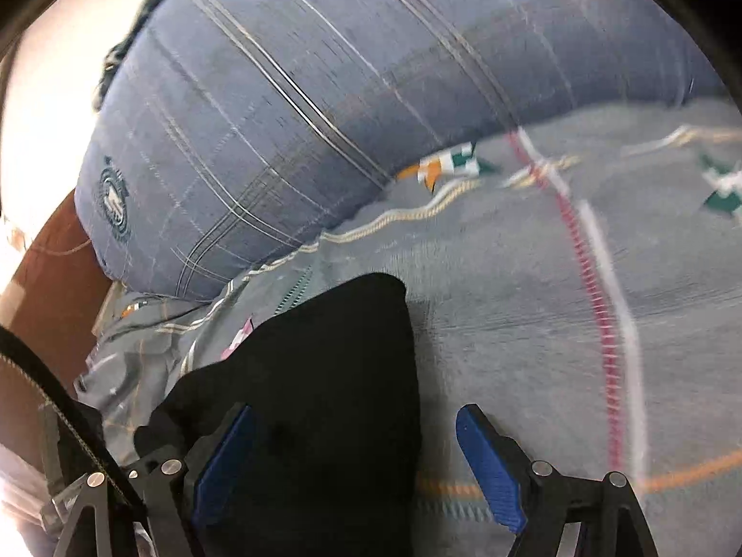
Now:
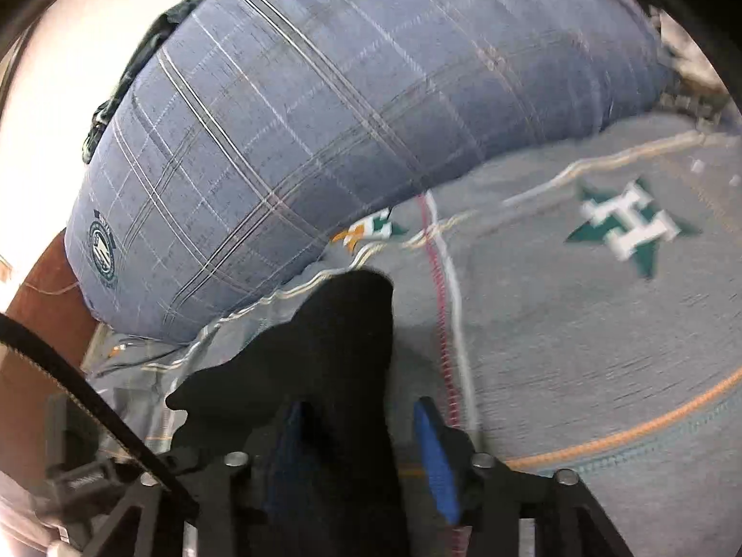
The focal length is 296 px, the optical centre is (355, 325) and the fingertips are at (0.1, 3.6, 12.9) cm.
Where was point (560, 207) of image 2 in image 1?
[682, 168]
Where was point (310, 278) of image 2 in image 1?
[371, 220]
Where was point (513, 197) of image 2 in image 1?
[629, 147]
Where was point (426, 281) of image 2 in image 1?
[551, 225]
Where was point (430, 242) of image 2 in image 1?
[543, 180]
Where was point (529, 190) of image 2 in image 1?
[643, 143]
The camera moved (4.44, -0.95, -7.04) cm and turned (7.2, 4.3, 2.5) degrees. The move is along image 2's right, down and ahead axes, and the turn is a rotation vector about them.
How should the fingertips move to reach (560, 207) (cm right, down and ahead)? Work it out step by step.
Same point in image 1: (682, 168)
Lens distortion: too large to triangulate
Depth by eye: about 16.9 cm
Right of the camera: about 15.3 cm
Down from the camera: about -8.8 cm
From the fingertips = (right, down, depth) - fingertips = (15.3, -8.8, 16.9) - (0.1, 3.6, 12.9) = (15.2, -12.4, 4.0) cm
Would the fingertips close on that exact spot? no
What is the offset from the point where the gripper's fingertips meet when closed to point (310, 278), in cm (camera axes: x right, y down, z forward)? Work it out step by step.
Same point in image 1: (371, 220)
Lens distortion: small
Corrected for the turn = (371, 220) rotated by (-7.2, -4.3, -2.5) degrees = (345, 260)
Disparity in x = 345 - 310 = 35 px
Pixels from centre = 345 - 355 = -10 px
Depth = (focal length * move right - pixels from centre * move ahead) / disparity = (296 * 4.44 - (-10) * (-7.04)) / 35 = (1314.24 - 70.4) / 35 = 1243.84 / 35 = 35.5 cm
Right of the camera = (x - centre x) * depth / focal length = (310 - 355) * 35.5 / 296 = -5.4 cm
Down from the camera = (y - centre y) * depth / focal length = (278 - 325) * 35.5 / 296 = -5.6 cm
From the fingertips = (right, down, depth) - fingertips = (-5.4, -5.6, 35.5) - (0.1, 3.6, 12.9) = (-5.5, -9.2, 22.6) cm
Would the fingertips close on that exact spot? no
